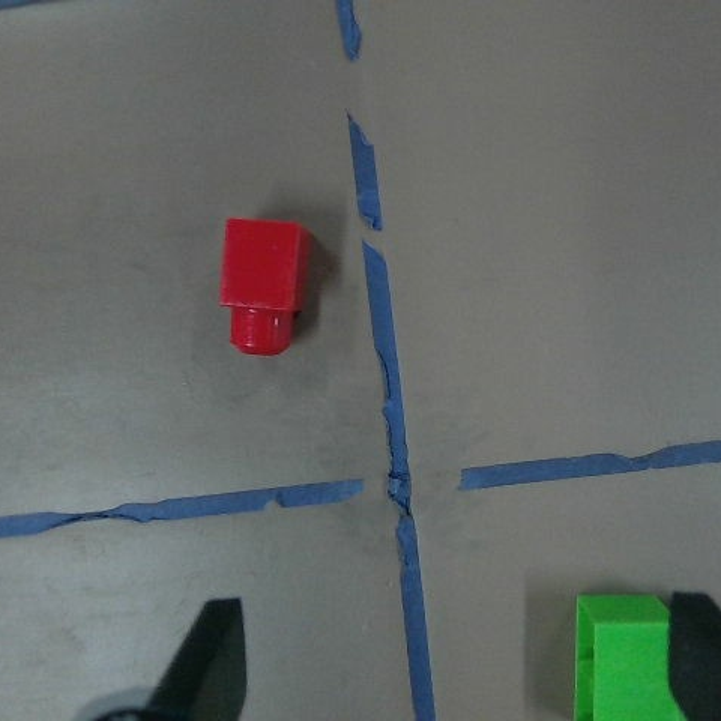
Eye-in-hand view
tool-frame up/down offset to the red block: 0.088 m up.
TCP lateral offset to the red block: 0.068 m to the left.
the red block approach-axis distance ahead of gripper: 0.141 m.
